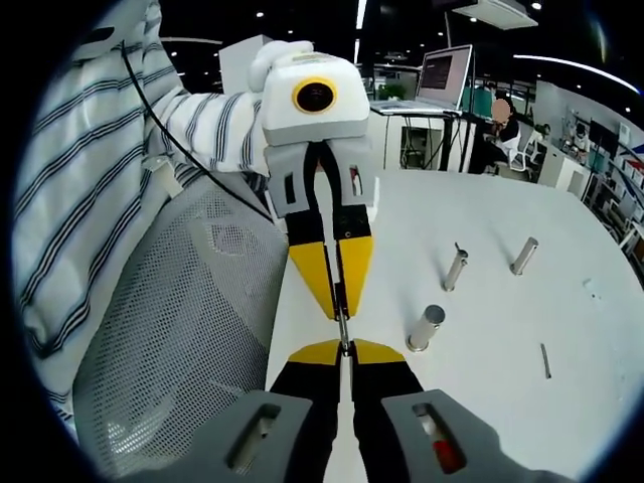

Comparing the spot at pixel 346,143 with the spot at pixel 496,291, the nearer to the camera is the spot at pixel 346,143.
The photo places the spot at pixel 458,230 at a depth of 13.2 inches.
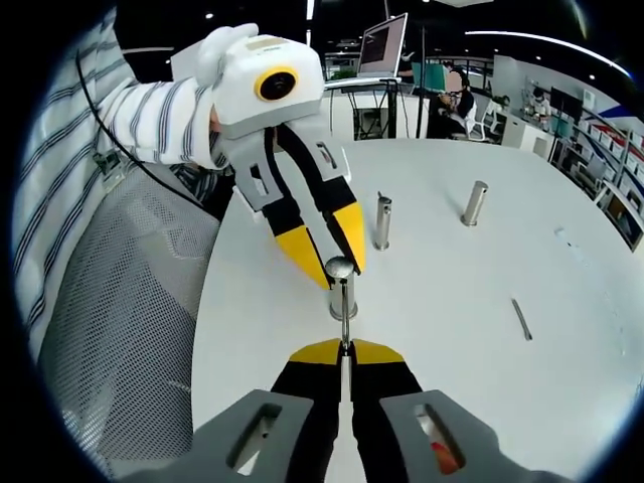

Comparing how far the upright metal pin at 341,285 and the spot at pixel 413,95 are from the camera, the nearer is the upright metal pin at 341,285.
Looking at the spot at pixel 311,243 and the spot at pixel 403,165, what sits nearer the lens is the spot at pixel 311,243.
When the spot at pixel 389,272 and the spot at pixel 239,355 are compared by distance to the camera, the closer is the spot at pixel 239,355.
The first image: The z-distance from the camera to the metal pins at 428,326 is 6.4 inches.
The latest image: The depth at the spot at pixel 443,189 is 13.1 inches.
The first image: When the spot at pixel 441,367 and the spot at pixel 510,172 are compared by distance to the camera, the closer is the spot at pixel 441,367.
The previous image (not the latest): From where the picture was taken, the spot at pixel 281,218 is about 5.2 inches away.
